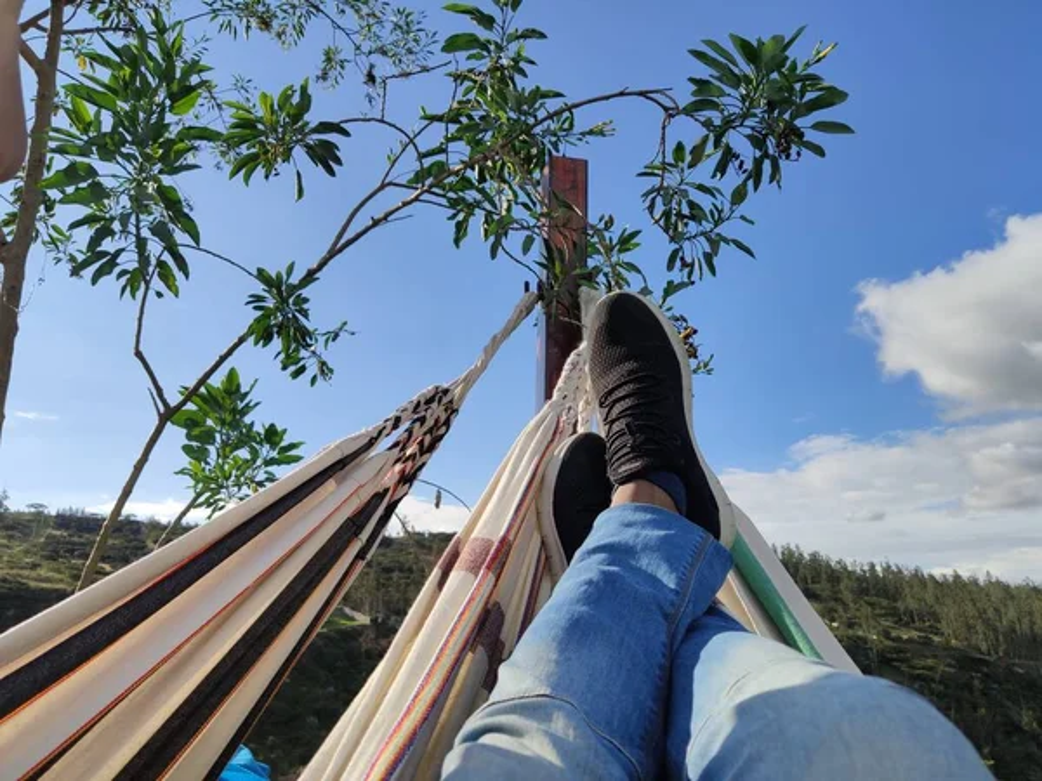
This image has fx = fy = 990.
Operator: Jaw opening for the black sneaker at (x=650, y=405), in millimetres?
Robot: about 97 mm
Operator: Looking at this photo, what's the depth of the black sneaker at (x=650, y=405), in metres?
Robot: about 0.989 m
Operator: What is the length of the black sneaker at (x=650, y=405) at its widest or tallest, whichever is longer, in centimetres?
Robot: about 27.9 cm
